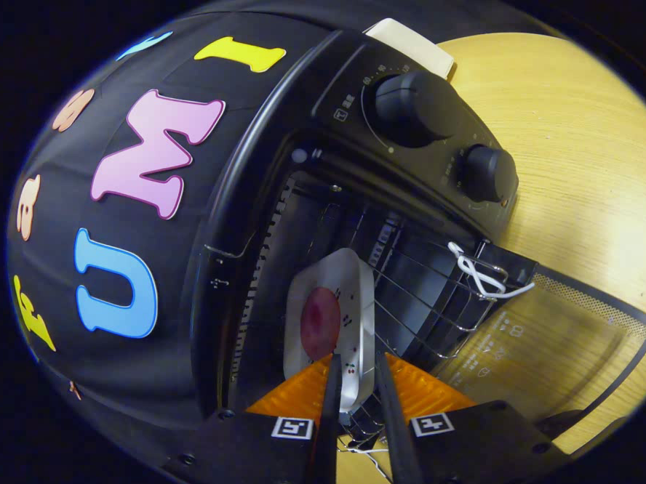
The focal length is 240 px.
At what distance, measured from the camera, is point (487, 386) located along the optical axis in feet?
0.358

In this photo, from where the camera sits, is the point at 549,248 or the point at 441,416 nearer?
the point at 441,416

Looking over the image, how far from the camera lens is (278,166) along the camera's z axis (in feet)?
0.252

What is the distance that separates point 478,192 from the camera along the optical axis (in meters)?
0.101

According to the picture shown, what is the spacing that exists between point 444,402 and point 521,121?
271 mm

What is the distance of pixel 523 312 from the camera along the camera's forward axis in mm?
112

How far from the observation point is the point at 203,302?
0.086 metres

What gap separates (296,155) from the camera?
0.077 m

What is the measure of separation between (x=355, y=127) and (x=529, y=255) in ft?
0.508

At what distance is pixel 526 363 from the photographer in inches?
3.69

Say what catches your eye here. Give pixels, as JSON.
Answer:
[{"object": "rack", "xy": [424, 294]}, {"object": "open toaster oven", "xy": [337, 206]}]

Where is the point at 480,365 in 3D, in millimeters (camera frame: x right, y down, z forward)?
(112, 103, 123)

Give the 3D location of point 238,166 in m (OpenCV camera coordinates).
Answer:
(-0.029, -0.029, 0.073)

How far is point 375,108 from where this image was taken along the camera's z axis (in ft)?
0.243

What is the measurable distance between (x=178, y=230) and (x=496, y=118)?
0.663 meters

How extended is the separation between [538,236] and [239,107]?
0.694 metres

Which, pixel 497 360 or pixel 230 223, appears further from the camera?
pixel 497 360

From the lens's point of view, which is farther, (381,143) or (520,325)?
(520,325)
